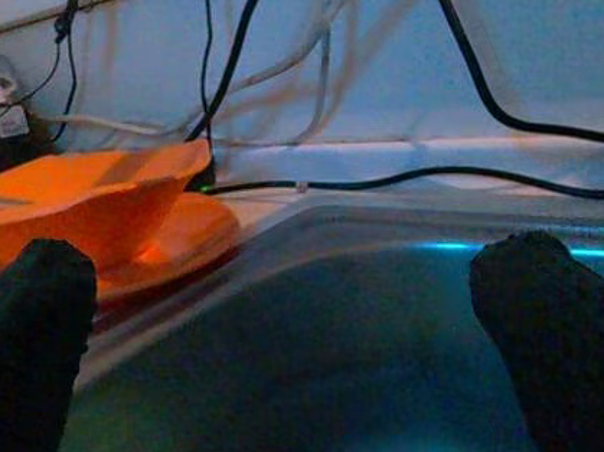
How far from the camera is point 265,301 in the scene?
348 millimetres

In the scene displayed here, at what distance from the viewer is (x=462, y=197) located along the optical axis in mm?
417

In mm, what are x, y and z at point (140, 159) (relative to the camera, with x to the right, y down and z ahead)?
(-129, -54, 450)

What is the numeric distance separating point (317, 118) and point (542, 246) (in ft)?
1.336

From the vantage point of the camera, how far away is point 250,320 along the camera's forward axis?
0.338 metres

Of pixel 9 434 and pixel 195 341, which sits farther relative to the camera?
pixel 195 341

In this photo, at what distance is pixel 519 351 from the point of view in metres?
0.092

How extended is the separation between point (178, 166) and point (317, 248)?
4.93 inches

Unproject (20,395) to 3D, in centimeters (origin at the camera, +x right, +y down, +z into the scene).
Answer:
(-3.4, 2.1, 6.7)

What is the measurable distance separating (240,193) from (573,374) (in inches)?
17.43

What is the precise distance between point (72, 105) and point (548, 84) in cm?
52.0

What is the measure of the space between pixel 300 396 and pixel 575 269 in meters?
0.297

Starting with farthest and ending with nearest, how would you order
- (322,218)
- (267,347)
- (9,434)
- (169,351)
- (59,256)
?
(322,218) > (267,347) > (169,351) > (59,256) > (9,434)

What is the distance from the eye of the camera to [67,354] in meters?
0.083

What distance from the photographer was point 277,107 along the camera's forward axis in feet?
1.676

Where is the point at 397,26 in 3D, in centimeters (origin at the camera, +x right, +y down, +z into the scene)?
(6.9, -14.7, 42.7)

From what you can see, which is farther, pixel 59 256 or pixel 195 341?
pixel 195 341

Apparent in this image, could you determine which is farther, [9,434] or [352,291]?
[352,291]

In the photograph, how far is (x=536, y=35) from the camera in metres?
0.377

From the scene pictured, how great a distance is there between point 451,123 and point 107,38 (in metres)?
0.375

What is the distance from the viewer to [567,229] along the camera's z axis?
339 millimetres

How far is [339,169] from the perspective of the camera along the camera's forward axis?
486 mm

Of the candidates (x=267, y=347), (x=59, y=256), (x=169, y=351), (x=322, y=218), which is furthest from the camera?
(x=322, y=218)
